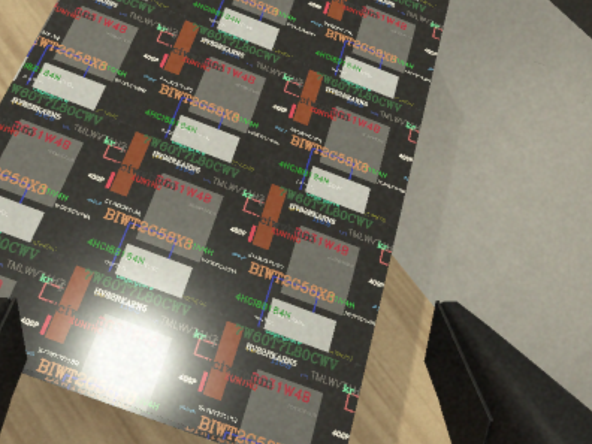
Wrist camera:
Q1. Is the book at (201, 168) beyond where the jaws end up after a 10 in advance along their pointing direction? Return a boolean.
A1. False

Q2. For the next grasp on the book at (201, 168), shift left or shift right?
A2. Left.

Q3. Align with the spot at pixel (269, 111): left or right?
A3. Right.

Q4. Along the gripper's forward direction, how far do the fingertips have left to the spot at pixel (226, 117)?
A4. 4.9 in.

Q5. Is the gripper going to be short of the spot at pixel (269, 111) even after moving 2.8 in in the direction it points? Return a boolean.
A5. True

